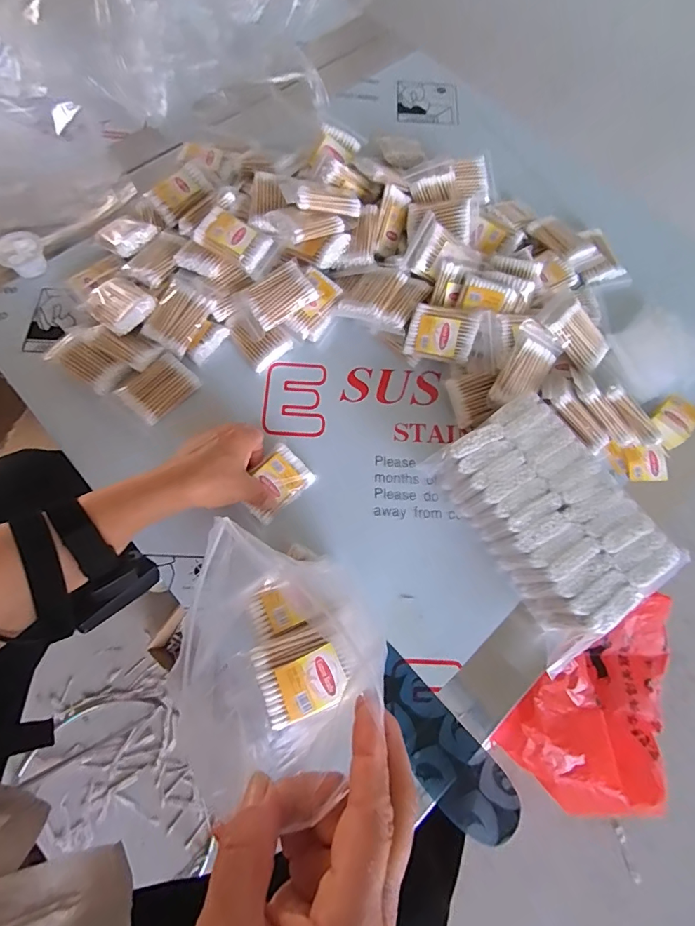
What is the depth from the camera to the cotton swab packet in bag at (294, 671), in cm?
32.0
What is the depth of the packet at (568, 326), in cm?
49.5
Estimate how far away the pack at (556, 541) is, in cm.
43.7
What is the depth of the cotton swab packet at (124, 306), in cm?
50.7
